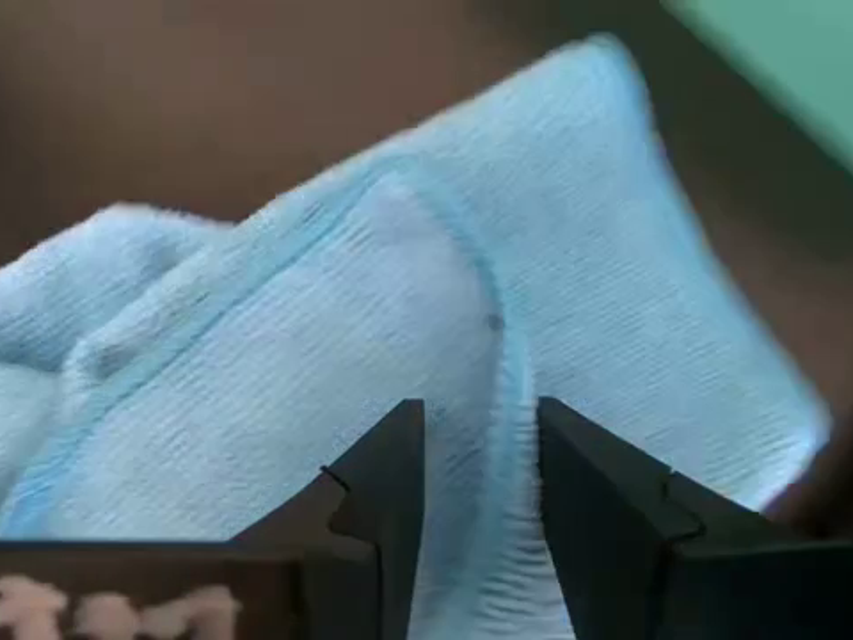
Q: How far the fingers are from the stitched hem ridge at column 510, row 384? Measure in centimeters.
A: About 1 cm.
